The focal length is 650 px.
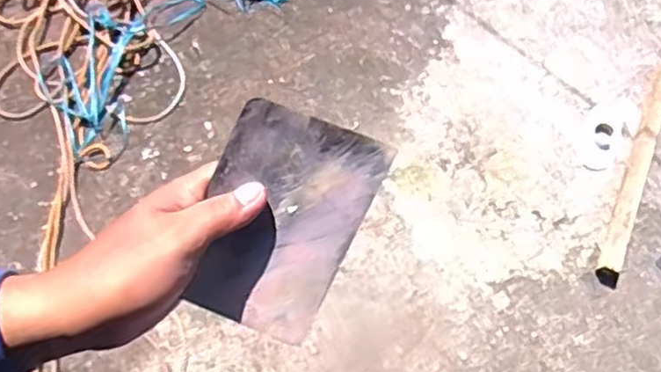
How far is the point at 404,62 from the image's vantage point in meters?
1.684

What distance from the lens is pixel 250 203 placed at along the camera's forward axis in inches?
14.55

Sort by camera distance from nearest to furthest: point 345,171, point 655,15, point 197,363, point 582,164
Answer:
point 345,171 < point 197,363 < point 582,164 < point 655,15

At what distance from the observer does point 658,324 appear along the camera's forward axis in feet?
4.823

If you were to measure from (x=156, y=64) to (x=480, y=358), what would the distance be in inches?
41.92

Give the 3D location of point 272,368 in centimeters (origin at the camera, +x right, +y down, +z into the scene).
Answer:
(-12.6, 39.1, 139.6)

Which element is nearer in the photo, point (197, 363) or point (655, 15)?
point (197, 363)

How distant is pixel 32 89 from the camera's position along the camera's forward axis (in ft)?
5.344

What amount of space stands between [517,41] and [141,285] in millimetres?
1562

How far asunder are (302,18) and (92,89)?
569 mm

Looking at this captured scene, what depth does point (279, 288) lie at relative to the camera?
0.407 m

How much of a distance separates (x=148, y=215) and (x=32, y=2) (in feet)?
5.343

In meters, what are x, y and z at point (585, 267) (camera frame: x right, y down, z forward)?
(0.588, 0.188, 1.500)

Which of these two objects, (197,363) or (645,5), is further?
(645,5)

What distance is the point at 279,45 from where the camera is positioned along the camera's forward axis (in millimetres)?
1720

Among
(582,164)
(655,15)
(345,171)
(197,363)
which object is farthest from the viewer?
(655,15)

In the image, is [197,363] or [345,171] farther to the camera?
[197,363]

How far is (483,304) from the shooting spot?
4.800ft

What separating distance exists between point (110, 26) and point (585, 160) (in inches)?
48.47

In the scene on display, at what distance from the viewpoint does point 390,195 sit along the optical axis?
1534mm

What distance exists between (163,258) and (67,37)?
1.534m

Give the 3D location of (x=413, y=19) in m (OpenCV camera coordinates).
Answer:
(0.221, -0.443, 1.738)

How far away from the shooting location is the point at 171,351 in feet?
4.547
